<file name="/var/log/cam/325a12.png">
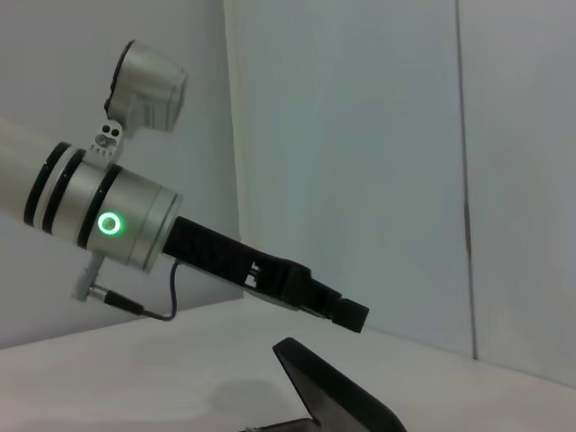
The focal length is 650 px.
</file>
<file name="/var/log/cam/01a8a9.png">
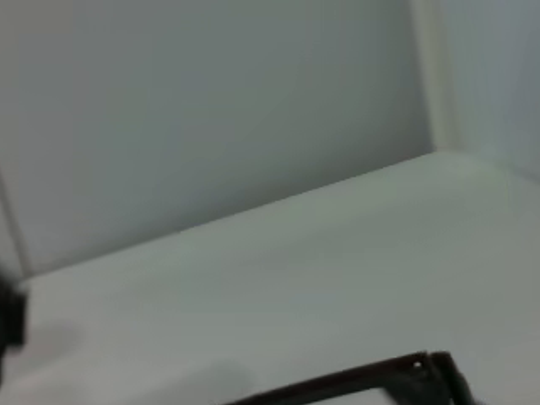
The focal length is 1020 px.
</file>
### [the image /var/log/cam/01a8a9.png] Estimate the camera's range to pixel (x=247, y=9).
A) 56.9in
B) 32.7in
B

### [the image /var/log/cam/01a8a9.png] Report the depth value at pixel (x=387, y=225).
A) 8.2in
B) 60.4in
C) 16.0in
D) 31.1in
D

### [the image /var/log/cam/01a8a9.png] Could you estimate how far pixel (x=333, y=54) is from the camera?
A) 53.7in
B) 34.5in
B

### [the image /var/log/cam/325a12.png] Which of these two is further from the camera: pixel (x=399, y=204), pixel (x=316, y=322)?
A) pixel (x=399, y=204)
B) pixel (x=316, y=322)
B

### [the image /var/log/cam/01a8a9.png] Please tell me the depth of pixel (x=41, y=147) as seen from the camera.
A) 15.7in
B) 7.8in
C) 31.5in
C

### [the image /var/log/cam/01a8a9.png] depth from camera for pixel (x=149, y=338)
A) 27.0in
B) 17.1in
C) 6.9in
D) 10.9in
A

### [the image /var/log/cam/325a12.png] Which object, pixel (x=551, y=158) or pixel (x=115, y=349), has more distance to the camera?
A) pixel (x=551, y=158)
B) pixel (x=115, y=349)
B

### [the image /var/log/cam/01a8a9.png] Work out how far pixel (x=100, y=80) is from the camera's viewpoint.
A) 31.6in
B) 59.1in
A

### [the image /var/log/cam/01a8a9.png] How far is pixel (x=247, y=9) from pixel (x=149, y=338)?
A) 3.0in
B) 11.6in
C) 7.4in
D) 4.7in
B

